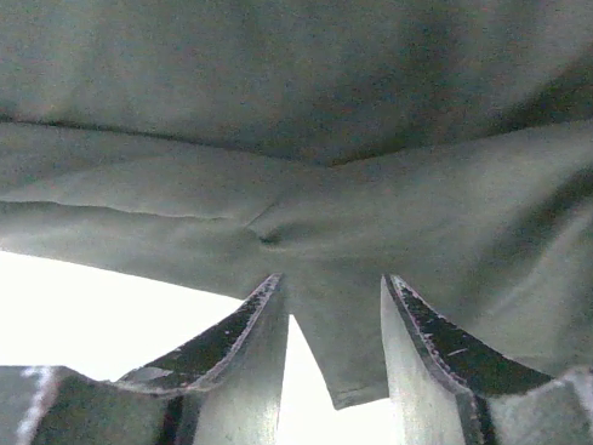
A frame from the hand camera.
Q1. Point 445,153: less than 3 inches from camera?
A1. No.

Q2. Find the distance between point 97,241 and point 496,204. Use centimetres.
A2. 21.4 centimetres

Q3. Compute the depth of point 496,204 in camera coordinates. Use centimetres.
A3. I'd estimate 16.0 centimetres.

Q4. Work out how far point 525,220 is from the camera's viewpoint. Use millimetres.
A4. About 161 millimetres from the camera.

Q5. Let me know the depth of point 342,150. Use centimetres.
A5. I'd estimate 18.8 centimetres.

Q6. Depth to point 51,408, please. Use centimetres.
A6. 3.4 centimetres.

